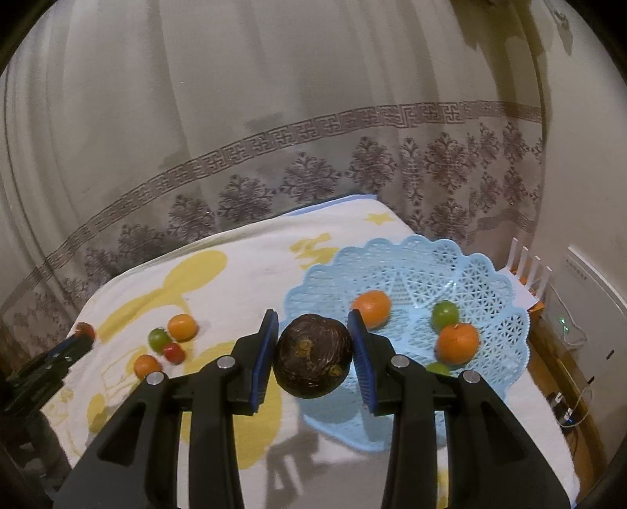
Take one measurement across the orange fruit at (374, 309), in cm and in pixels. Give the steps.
Actual size ≈ 3.6 cm
Edge pixels: (362, 293), (385, 322)
Size in pixels = sqrt((385 - 362)^2 + (322 - 293)^2) = 37 px
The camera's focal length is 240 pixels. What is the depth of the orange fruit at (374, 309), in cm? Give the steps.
Depth = focal length * actual size / size in pixels = 240 * 3.6 / 37 = 23.4 cm
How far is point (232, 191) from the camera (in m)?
0.517
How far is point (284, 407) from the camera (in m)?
0.188
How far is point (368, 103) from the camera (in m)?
0.450
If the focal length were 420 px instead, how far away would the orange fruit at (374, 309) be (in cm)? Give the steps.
Depth = focal length * actual size / size in pixels = 420 * 3.6 / 37 = 40.9 cm
